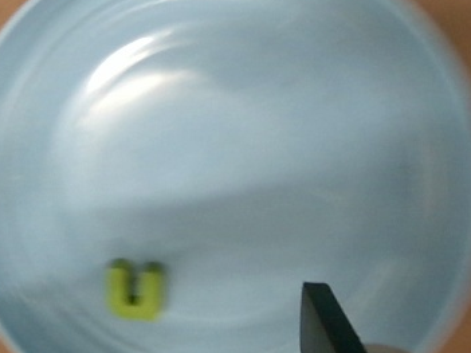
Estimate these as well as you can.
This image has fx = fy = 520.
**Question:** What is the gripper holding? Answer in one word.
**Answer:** Nothing

**Question:** how far away is the round sky-blue plate @ 216,28 from the camera in this shot
[m]
**Answer:** 0.203

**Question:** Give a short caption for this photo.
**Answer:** Green U-shaped piece in a blue dish

**Question:** wrist camera vertical offset from the tool axis to the round sky-blue plate @ 216,28
[m]
**Answer:** up: 0.092

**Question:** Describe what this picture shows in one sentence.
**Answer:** A shiny, light blue round dish seen from above on a brownish surface, with a small yellow-green U-shaped piece in it and a dark gripper finger at the bottom edge.

**Question:** My fingers vs the round sky-blue plate @ 216,28: how far apart, left to right in m?
**Answer:** right: 0.025

